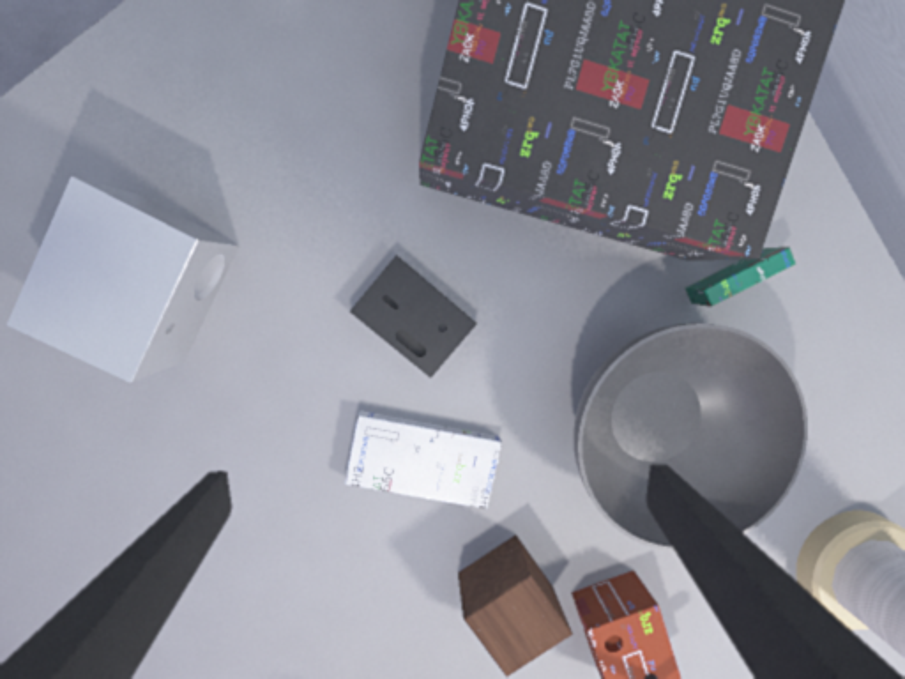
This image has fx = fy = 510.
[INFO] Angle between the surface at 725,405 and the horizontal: 35 degrees
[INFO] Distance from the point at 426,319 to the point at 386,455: 10.0 centimeters
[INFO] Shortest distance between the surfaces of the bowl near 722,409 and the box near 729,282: 1.7 centimeters
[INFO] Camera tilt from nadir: 9 degrees
